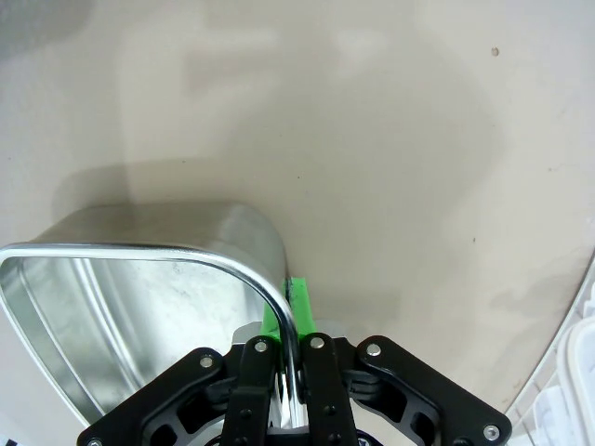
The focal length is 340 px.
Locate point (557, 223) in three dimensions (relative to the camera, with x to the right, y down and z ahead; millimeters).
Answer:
(127, -3, 133)

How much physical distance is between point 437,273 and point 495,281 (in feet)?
0.11

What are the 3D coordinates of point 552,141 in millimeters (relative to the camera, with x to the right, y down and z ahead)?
(112, -39, 117)

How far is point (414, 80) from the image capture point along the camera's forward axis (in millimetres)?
112

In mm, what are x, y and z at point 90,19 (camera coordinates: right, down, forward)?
(-87, -87, 101)

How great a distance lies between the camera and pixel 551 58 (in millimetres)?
102

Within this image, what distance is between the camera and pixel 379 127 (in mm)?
120

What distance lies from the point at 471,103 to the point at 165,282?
156mm

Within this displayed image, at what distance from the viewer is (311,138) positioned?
0.12m

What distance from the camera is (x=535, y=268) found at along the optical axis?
14.4cm

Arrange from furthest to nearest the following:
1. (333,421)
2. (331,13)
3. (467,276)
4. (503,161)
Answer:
(467,276) → (503,161) → (331,13) → (333,421)

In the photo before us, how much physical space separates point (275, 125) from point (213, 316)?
0.316 feet

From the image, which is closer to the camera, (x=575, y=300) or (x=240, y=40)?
(x=240, y=40)

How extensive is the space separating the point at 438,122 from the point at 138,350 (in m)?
0.20

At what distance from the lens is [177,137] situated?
0.405 ft

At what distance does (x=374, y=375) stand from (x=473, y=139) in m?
0.10

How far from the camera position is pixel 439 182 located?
12.8cm

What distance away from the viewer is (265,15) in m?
0.10

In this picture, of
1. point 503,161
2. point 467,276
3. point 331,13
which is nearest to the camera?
point 331,13

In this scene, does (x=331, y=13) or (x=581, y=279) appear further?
(x=581, y=279)

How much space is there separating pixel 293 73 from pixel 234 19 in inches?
1.19

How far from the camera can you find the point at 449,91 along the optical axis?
0.370 ft

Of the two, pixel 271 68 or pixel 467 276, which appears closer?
pixel 271 68
